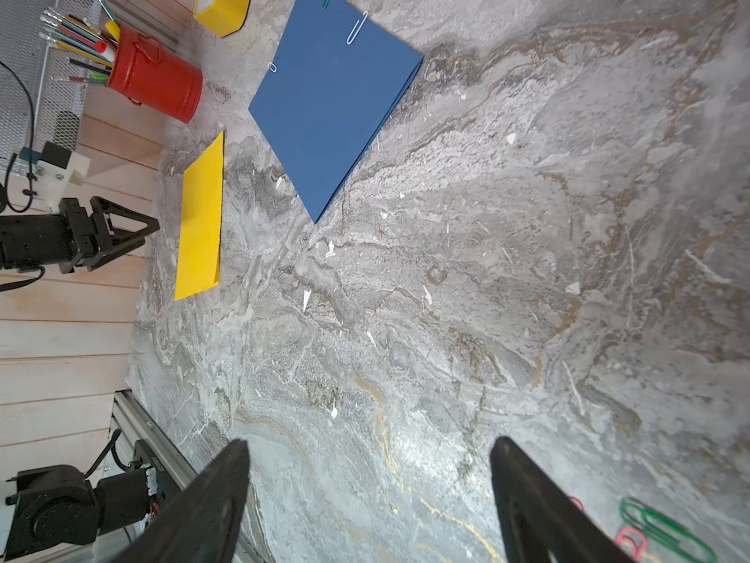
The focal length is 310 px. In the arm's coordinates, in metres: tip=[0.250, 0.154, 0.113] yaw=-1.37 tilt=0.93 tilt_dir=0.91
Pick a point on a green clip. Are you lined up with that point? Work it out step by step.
Green clip: pixel (665, 529)
Where the gripper would land if it went straight down: (498, 406)
Offset right in the image ≈ 0.063 m
Offset up in the image ≈ -0.036 m
Image right, in the arm's axes = (cos(yaw), sin(yaw)) = (cos(-1.37), sin(-1.37)) = (0.199, -0.980)
Image up, in the arm's axes = (-sin(yaw), cos(yaw)) = (0.980, 0.199)
Move = offset right * image right + offset up * image up = 0.063 * (0.199, -0.980) + (-0.036) * (0.980, 0.199) = (-0.023, -0.069) m
New position = tip + move = (0.250, 0.154) + (-0.023, -0.069) = (0.227, 0.085) m
Distance to move = sqrt((-0.023)^2 + (-0.069)^2) = 0.073 m
Lined up (within 0.02 m)? 0.073 >= 0.02, so no
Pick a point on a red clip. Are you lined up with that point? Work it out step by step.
Red clip: pixel (634, 539)
Where the gripper would land if it went straight down: (498, 406)
Offset right in the image ≈ 0.054 m
Offset up in the image ≈ -0.043 m
Image right, in the arm's axes = (cos(yaw), sin(yaw)) = (cos(-1.37), sin(-1.37)) = (0.199, -0.980)
Image up, in the arm's axes = (-sin(yaw), cos(yaw)) = (0.980, 0.199)
Move = offset right * image right + offset up * image up = 0.054 * (0.199, -0.980) + (-0.043) * (0.980, 0.199) = (-0.031, -0.061) m
New position = tip + move = (0.250, 0.154) + (-0.031, -0.061) = (0.219, 0.093) m
Distance to move = sqrt((-0.031)^2 + (-0.061)^2) = 0.068 m
Lined up (within 0.02 m)? 0.068 >= 0.02, so no
